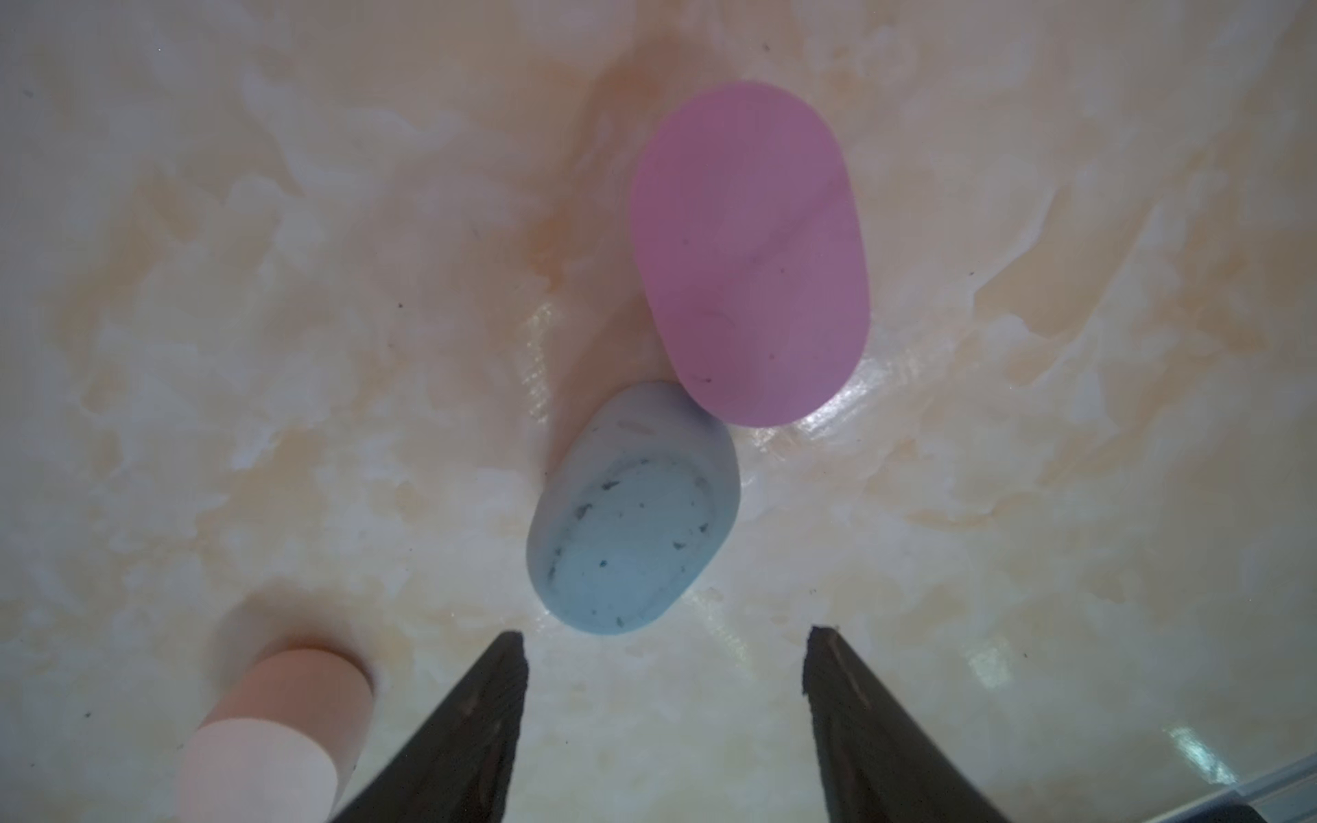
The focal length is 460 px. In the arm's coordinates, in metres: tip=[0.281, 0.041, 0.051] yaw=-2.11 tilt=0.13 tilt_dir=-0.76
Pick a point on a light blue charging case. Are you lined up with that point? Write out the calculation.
Light blue charging case: pixel (634, 510)
Going straight down, the gripper lands at: (663, 615)
Offset right in the image ≈ -0.006 m
Offset up in the image ≈ 0.026 m
Image right, in the arm's axes = (cos(yaw), sin(yaw)) = (cos(-2.11), sin(-2.11)) = (-0.513, -0.858)
Image up, in the arm's axes = (-sin(yaw), cos(yaw)) = (0.858, -0.513)
Move = offset right × image right + offset up × image up = -0.006 × (-0.513, -0.858) + 0.026 × (0.858, -0.513) = (0.025, -0.008) m
Target = tip + move = (0.281, 0.041) + (0.025, -0.008) = (0.306, 0.033) m
Length of the move = √(0.025² + (-0.008)²) = 0.026 m
Lined up (within 0.02 m)? 0.026 ≥ 0.02, so no
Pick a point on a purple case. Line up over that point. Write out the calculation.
Purple case: pixel (748, 257)
Going straight down, the gripper lands at: (663, 615)
Offset right in the image ≈ 0.015 m
Offset up in the image ≈ 0.074 m
Image right, in the arm's axes = (cos(yaw), sin(yaw)) = (cos(-2.11), sin(-2.11)) = (-0.513, -0.858)
Image up, in the arm's axes = (-sin(yaw), cos(yaw)) = (0.858, -0.513)
Move = offset right × image right + offset up × image up = 0.015 × (-0.513, -0.858) + 0.074 × (0.858, -0.513) = (0.056, -0.051) m
Target = tip + move = (0.281, 0.041) + (0.056, -0.051) = (0.337, -0.010) m
Length of the move = √(0.056² + (-0.051)²) = 0.076 m
Lined up before moving (within 0.02 m)? 0.076 ≥ 0.02, so no
